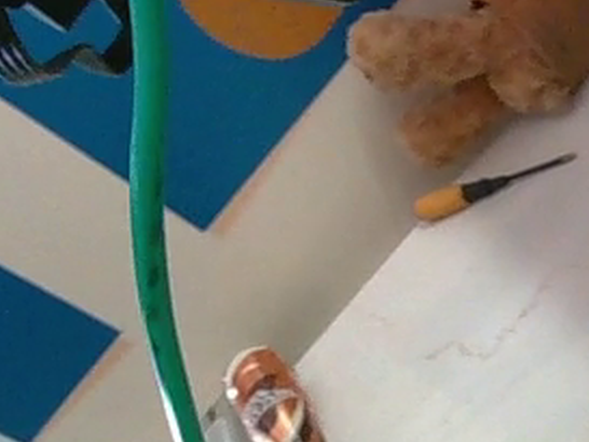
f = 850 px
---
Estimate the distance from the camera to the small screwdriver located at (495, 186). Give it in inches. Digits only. 27.6
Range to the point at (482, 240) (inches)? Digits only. 26.9
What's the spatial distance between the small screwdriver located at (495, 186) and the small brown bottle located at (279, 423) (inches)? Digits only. 10.5
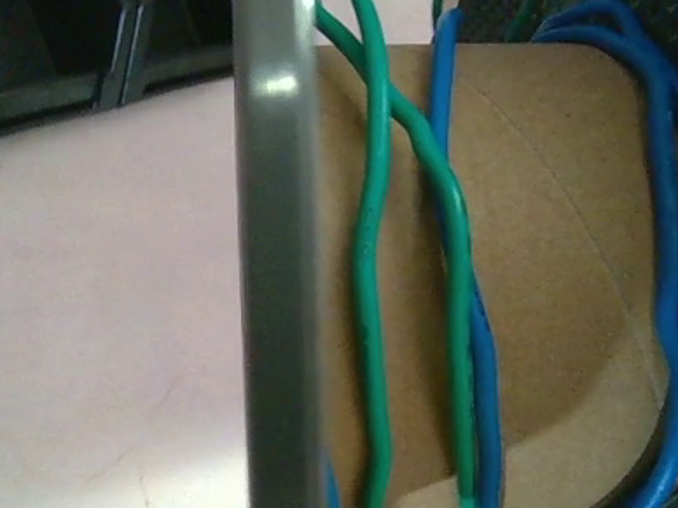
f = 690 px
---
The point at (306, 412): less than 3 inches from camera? Yes
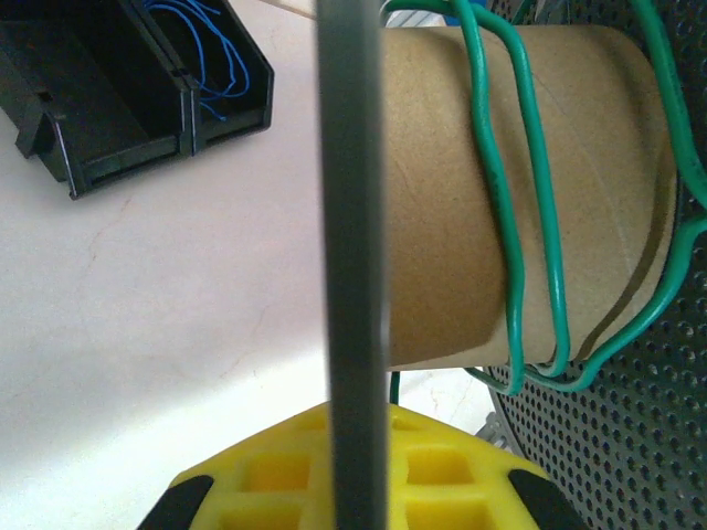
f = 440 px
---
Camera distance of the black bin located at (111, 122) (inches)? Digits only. 15.8
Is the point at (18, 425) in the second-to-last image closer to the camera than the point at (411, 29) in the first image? Yes
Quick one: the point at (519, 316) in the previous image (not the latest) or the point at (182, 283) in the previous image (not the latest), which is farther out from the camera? point at (182, 283) in the previous image (not the latest)
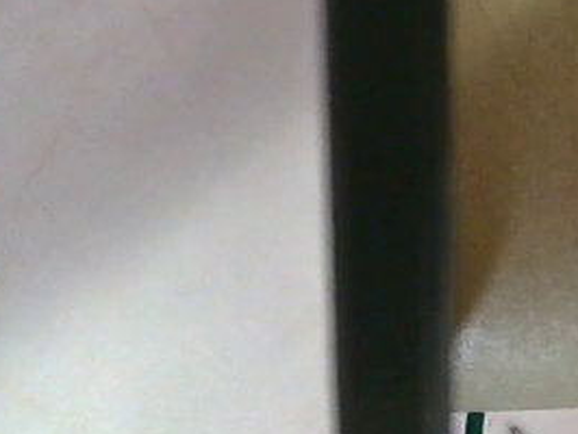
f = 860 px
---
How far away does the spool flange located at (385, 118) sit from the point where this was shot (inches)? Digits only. 1.4
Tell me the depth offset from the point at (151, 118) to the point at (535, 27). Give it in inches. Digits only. -9.3
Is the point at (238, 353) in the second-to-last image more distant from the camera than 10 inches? Yes
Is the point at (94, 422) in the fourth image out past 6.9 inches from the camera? Yes
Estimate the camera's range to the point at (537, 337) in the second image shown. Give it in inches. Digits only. 4.2
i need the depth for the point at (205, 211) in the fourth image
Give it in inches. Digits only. 12.5
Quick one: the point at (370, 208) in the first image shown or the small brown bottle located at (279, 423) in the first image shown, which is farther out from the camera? point at (370, 208) in the first image shown
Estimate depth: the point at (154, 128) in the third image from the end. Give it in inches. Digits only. 17.7
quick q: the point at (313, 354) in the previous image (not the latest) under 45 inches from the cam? Yes
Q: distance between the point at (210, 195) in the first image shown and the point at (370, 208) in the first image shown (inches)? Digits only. 6.0
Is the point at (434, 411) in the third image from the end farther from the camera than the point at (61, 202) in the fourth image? No
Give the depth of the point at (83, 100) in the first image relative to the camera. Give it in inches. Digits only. 29.0
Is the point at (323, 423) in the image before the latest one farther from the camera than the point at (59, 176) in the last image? No
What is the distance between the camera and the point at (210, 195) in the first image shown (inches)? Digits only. 31.1
